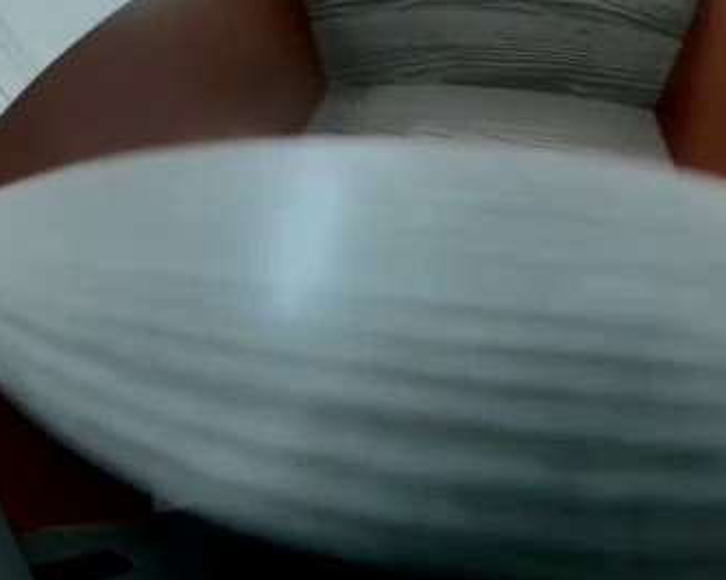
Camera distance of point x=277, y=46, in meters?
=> 0.198m
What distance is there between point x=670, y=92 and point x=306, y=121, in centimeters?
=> 27.2cm
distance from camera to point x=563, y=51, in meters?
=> 0.176m
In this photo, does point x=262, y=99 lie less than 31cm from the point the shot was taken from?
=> Yes
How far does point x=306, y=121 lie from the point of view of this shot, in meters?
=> 0.247m
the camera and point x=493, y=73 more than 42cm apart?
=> No
